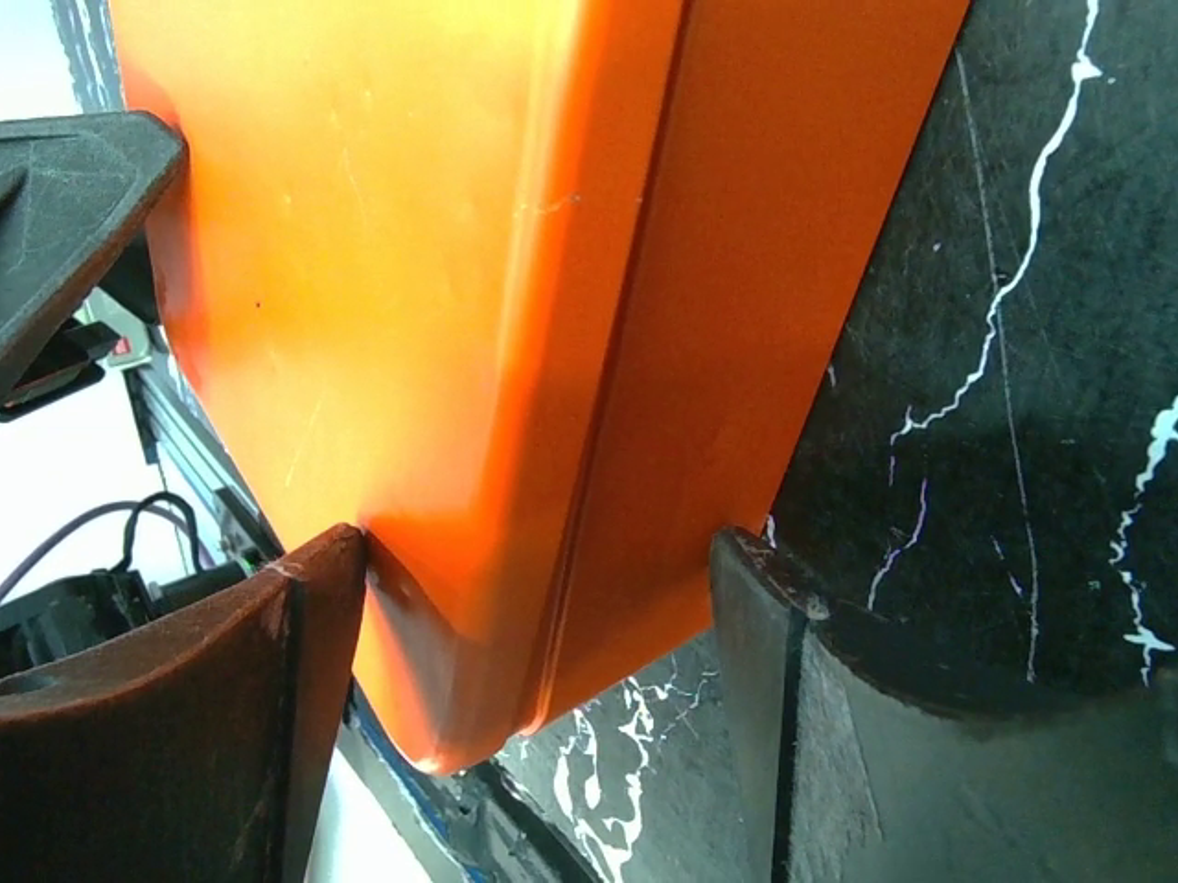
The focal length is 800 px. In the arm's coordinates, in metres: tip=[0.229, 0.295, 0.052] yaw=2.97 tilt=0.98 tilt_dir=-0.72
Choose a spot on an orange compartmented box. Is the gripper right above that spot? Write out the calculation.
Orange compartmented box: at (516, 225)
Where the gripper would land: (537, 544)
Error right in the image ≈ 0.030 m (measured parallel to the ground, though from here the point appears left of the landing spot)
Error up in the image ≈ 0.064 m
Image right, in the arm's axes = (cos(yaw), sin(yaw)) = (cos(2.97), sin(2.97)) = (-0.985, 0.171)
Image up, in the arm's axes = (-sin(yaw), cos(yaw)) = (-0.171, -0.985)
Move = error right · image right + error up · image up = 0.030 · (-0.985, 0.171) + 0.064 · (-0.171, -0.985) = (-0.040, -0.058) m
Target = tip + move = (0.229, 0.295) + (-0.040, -0.058) = (0.189, 0.237) m
Distance to move = √((-0.040)² + (-0.058)²) = 0.070 m
Lined up (within 0.02 m)? 0.070 ≥ 0.02, so no
